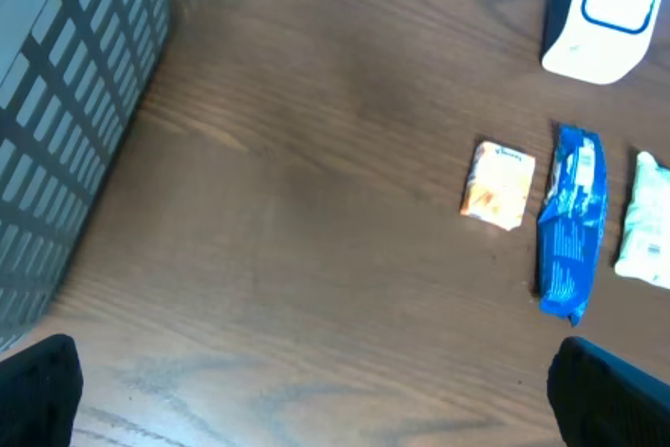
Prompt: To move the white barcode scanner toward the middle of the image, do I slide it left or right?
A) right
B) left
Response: B

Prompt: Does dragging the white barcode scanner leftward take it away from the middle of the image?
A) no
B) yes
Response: A

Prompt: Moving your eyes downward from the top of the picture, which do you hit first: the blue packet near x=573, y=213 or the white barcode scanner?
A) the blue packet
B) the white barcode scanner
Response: B

